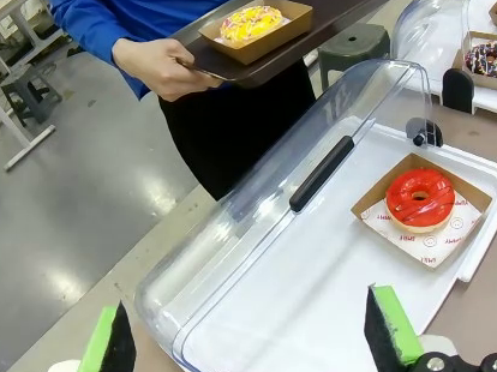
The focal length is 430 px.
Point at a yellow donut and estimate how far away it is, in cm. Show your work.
Location: (249, 23)
Edge pixels: (219, 32), (281, 14)
Size in pixels = sqrt((281 - 219)^2 + (32 - 14)^2) = 65 px
Physical size ≈ 9.3 cm
Distance from the camera = focal length * physical size / size in pixels = 430 * 9.3 / 65 = 61.5 cm
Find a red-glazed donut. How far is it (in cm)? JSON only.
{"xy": [421, 196], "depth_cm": 52.1}
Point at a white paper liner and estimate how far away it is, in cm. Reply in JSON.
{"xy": [427, 247], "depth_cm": 49.8}
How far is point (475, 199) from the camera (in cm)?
50.0
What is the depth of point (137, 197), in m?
2.207
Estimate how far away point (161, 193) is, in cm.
215.9
